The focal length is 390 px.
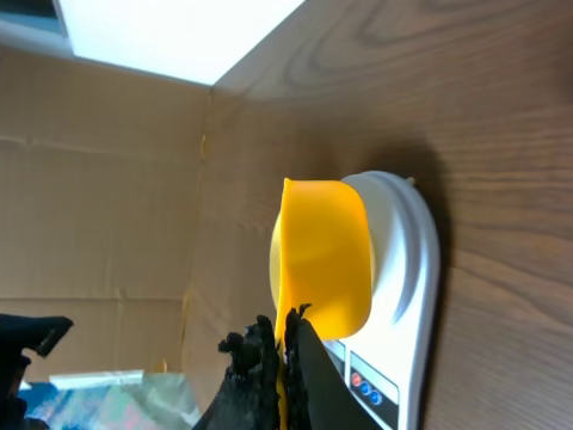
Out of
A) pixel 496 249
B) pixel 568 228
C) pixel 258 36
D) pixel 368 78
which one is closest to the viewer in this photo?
pixel 568 228

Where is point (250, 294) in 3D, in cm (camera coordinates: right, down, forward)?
(-6.2, 13.4, 65.7)

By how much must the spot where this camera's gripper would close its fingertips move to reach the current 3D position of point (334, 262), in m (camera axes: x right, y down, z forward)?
(0.021, -0.019, 0.036)

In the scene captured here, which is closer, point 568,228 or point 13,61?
point 568,228

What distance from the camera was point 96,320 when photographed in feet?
3.27

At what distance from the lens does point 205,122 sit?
1.07m

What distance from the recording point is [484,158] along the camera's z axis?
27.4 centimetres

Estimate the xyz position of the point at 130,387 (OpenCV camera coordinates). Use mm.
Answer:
(-431, 477, 1050)

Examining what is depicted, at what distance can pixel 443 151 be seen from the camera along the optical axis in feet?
1.01

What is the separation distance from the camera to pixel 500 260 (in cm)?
25.6

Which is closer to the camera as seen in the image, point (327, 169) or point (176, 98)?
point (327, 169)

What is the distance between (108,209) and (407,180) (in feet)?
2.83

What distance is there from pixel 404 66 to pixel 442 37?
44 mm

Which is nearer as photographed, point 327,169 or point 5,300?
point 327,169

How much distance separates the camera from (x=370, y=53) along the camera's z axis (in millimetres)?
406

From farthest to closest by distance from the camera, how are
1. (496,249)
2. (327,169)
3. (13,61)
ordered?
(13,61) > (327,169) > (496,249)

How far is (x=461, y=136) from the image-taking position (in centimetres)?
29.3

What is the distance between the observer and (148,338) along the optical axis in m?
1.06

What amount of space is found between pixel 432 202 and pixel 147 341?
96.7cm

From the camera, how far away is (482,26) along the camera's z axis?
285mm

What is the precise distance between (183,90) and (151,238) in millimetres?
412

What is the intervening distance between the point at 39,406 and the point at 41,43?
903 millimetres

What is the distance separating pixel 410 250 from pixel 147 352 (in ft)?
3.21

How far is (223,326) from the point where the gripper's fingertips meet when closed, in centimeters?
71.2

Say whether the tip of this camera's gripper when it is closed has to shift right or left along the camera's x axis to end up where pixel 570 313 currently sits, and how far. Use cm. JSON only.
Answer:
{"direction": "right", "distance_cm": 15.9}

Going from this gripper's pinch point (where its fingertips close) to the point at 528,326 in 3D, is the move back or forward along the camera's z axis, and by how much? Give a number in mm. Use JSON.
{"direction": "forward", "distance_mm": 142}

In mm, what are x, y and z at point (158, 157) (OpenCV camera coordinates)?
(-346, -156, 1026)
